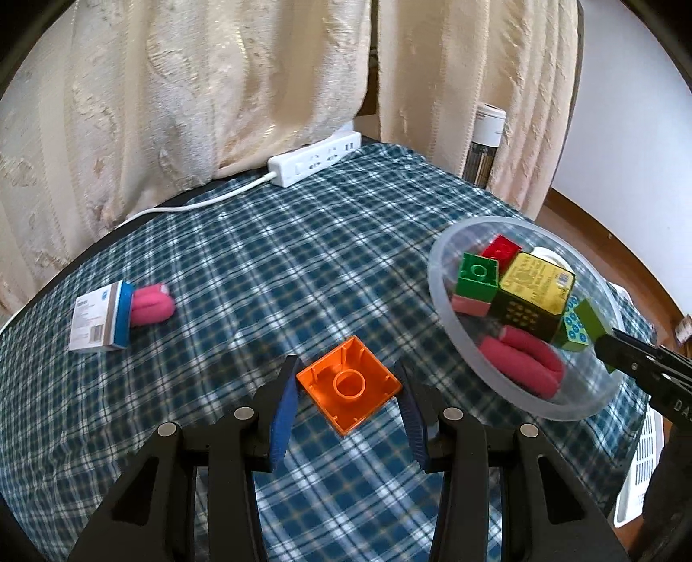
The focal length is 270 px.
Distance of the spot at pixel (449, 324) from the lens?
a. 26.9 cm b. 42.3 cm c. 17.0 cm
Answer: c
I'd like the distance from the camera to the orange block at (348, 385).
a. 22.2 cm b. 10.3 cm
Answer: b
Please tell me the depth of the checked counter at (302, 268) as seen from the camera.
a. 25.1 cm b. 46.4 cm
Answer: a
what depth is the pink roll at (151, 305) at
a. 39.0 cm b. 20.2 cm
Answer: b
